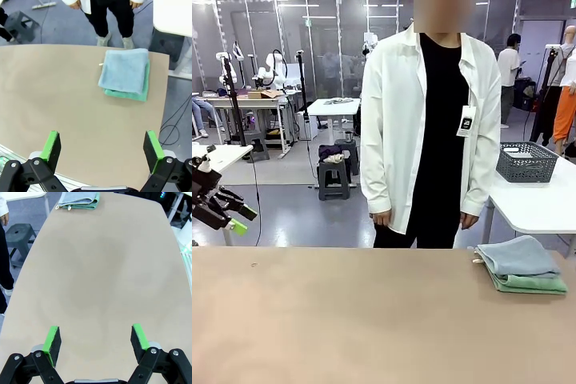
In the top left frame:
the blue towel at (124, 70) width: 16.9 centimeters.
